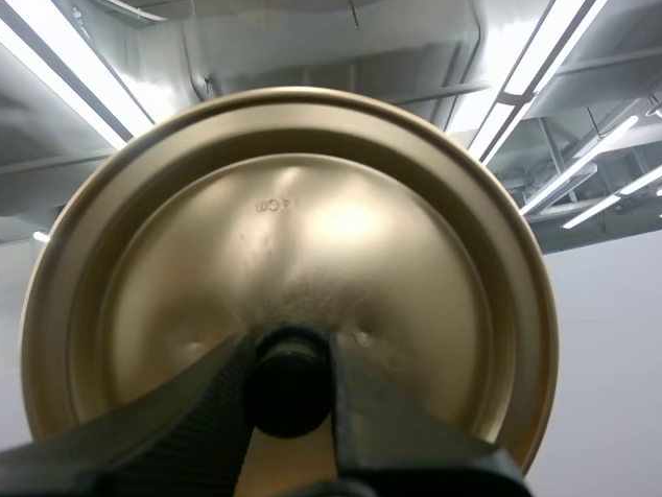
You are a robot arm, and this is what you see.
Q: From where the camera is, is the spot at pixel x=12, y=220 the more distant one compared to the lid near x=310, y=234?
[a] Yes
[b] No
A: [a]
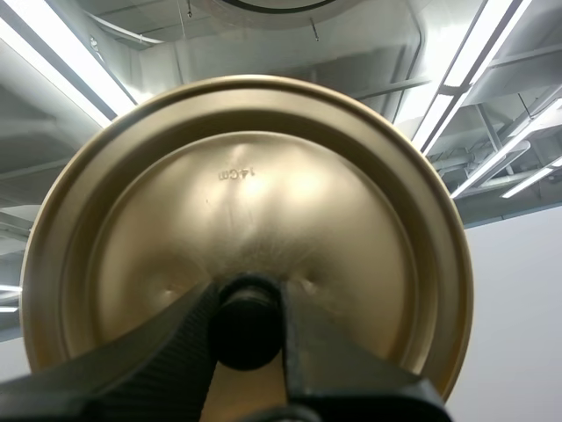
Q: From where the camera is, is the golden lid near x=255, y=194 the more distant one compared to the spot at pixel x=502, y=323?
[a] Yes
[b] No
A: [b]
